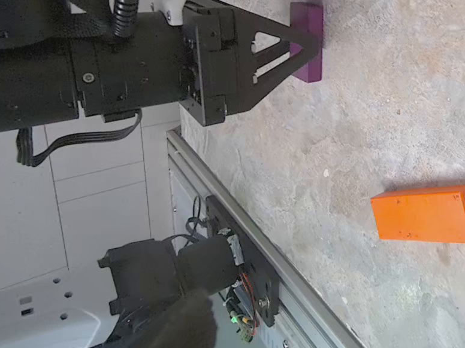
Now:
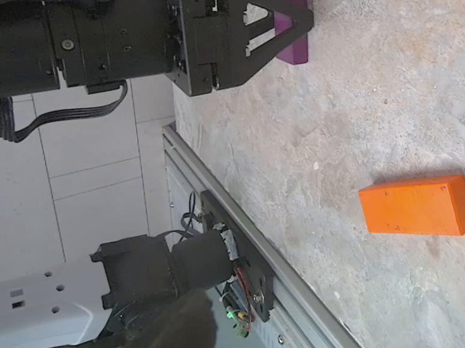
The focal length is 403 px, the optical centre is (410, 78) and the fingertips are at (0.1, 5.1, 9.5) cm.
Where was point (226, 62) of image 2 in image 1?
[237, 92]
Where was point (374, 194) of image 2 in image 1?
[386, 202]
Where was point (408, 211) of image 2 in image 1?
[420, 219]
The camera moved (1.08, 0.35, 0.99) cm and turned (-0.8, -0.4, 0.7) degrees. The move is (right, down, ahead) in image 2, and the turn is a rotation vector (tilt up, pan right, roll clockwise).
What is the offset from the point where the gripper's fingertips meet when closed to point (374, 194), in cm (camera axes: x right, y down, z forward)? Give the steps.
Same point in image 1: (386, 202)
Lens distortion: small
Corrected for the turn = (386, 202) rotated by (0.8, 0.4, -0.7) degrees = (390, 196)
Shift in x = 390 - 374 = 16 px
Pixels from centre = 390 - 410 = -20 px
Depth = (focal length * move right - pixels from centre * move ahead) / shift = (403 * 1.08 - (-20) * 0.99) / 16 = (435.24 - (-19.8)) / 16 = 455.04 / 16 = 28.4 cm
Right of the camera ~ -2.5 cm
Down from the camera ~ 7.6 cm
Offset = (right, down, depth) - fingertips = (-2.5, 7.6, 28.4) - (0.1, 5.1, 9.5) = (-2.6, 2.5, 18.9) cm
Between the fingers? no
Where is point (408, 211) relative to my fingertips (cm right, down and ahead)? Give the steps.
Same point in image 1: (420, 219)
Lens distortion: small
Corrected for the turn = (420, 219) rotated by (0.8, 0.4, -0.7) degrees = (424, 213)
Shift in x = 424 - 408 = 16 px
Pixels from centre = 424 - 410 = 14 px
Depth = (focal length * move right - pixels from centre * move ahead) / shift = (403 * 1.08 - 14 * 0.99) / 16 = (435.24 - 13.86) / 16 = 421.38 / 16 = 26.3 cm
Right of the camera ~ -0.1 cm
Down from the camera ~ 8.1 cm
Offset = (right, down, depth) - fingertips = (-0.1, 8.1, 26.3) - (0.1, 5.1, 9.5) = (-0.2, 3.0, 16.8) cm
Between the fingers? no
